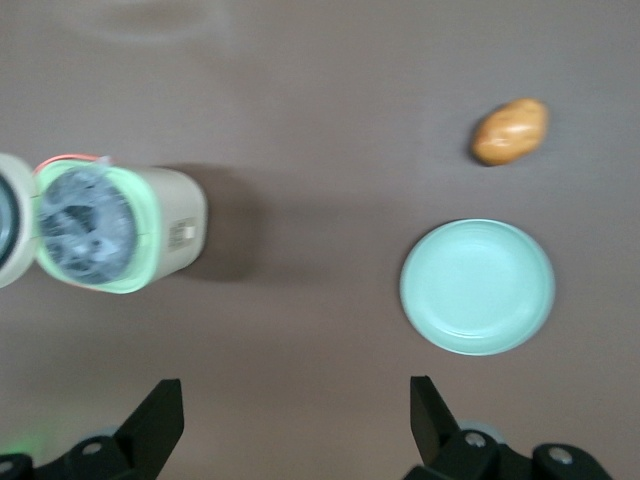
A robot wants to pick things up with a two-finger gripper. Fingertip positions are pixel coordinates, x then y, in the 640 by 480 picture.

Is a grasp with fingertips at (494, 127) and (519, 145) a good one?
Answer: No

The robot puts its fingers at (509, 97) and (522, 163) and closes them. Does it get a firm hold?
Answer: Yes

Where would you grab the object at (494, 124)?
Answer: [[492, 104], [522, 164]]

